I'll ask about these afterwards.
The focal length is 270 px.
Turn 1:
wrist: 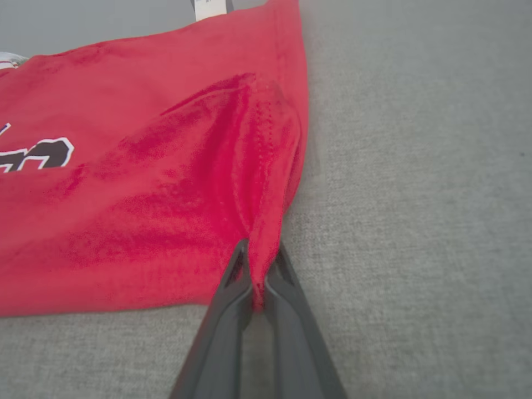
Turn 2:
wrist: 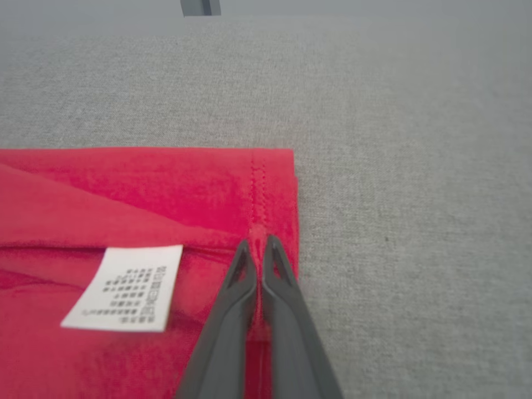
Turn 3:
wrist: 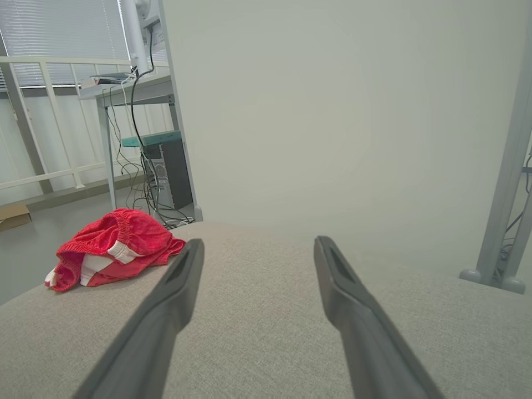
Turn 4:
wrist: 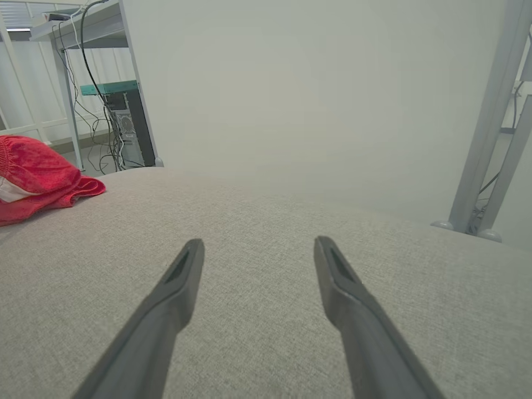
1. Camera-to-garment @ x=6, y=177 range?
29.2 cm.
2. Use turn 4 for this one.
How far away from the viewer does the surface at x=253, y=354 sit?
14.2 cm.
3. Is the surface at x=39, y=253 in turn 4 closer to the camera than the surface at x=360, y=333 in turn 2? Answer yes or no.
No.
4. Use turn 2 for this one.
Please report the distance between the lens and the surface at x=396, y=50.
19.3 cm.
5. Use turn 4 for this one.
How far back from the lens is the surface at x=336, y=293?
7.9 cm.
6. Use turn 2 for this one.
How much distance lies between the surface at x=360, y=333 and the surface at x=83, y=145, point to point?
15.2 cm.
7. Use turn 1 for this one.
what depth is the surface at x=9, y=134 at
18.2 cm.
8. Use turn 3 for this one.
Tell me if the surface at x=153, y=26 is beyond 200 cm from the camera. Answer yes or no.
No.
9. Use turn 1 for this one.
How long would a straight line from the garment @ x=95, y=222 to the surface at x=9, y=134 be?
14.1 cm.
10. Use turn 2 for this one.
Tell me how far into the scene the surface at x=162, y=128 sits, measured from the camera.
14.5 cm.
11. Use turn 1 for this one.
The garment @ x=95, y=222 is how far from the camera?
10.9 cm.
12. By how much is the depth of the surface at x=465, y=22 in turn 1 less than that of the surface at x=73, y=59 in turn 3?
170.3 cm.
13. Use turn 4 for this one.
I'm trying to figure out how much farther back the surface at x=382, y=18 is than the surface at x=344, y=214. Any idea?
17.8 cm.
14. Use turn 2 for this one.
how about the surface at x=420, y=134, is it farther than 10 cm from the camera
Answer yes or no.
Yes.
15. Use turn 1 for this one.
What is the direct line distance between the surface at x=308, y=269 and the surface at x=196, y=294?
4.0 cm.
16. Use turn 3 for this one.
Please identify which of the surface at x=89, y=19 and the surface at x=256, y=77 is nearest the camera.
The surface at x=256, y=77.
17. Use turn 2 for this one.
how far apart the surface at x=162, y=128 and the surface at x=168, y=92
3.3 cm.
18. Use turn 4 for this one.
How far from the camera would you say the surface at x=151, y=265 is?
21.9 cm.
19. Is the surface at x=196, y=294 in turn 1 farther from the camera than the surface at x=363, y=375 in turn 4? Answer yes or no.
Yes.
